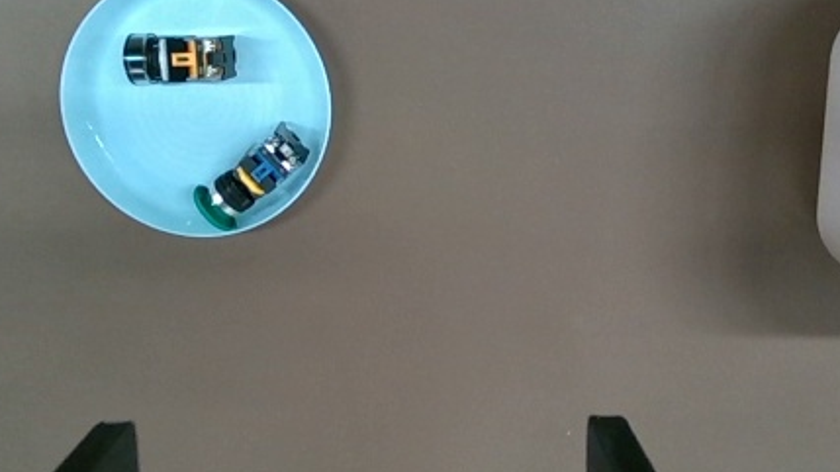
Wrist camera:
**Question:** Which side of centre would the pale blue plate at pixel (118, 108) appear on in a copy of this photo wrongly mirrored left-to-right once, right or left?
**Answer:** Right.

**Question:** If rows were numbered upward starting from the bottom edge, which of the orange switch at pixel (183, 59) or the green-capped switch at pixel (253, 181) would be in a lower-numbered row?
**Answer:** The green-capped switch.

